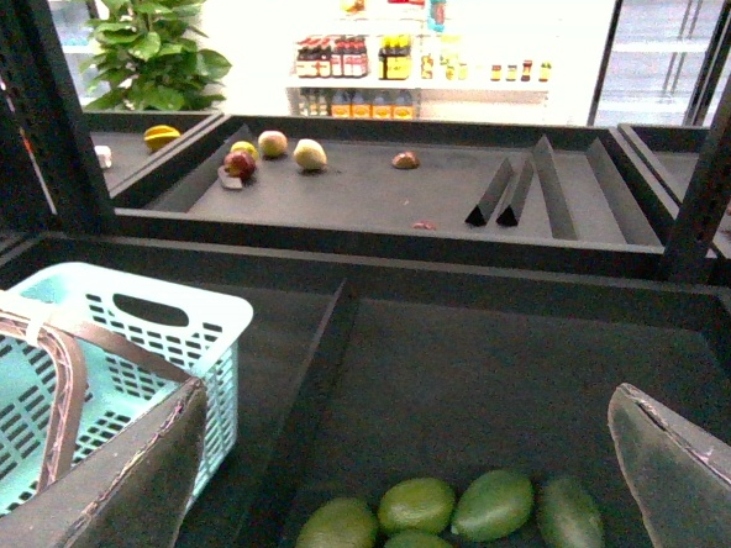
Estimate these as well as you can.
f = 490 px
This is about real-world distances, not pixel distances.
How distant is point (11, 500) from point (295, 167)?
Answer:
About 104.2 cm
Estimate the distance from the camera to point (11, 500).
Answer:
About 51.3 cm
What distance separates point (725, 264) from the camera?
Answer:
About 79.7 cm
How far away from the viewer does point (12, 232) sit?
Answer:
About 92.0 cm
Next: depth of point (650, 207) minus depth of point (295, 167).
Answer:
About -37.9 cm
